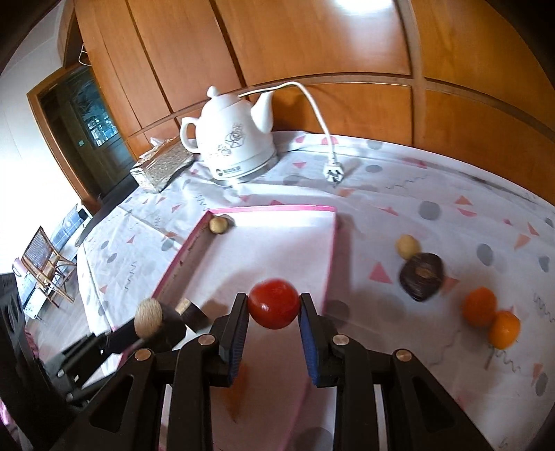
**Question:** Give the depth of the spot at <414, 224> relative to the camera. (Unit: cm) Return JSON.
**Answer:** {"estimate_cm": 22.3}

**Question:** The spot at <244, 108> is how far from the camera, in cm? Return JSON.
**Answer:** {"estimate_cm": 33.3}

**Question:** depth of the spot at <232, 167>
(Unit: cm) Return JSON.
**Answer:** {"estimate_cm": 38.5}

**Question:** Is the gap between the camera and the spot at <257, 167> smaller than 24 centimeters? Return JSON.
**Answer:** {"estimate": false}

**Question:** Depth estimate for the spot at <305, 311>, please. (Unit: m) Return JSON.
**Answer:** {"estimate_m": 0.100}

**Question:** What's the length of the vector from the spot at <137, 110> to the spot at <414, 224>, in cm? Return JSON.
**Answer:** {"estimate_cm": 114.1}

